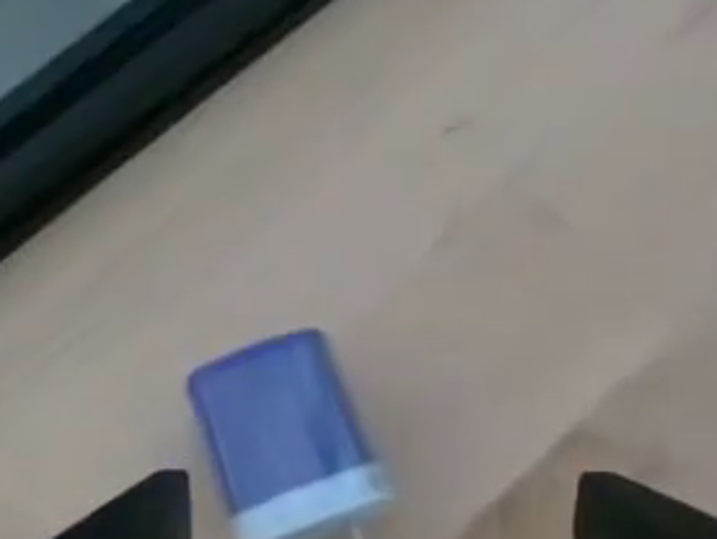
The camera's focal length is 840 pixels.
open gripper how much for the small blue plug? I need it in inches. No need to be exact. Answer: 1
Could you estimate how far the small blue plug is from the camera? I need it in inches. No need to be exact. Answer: 6
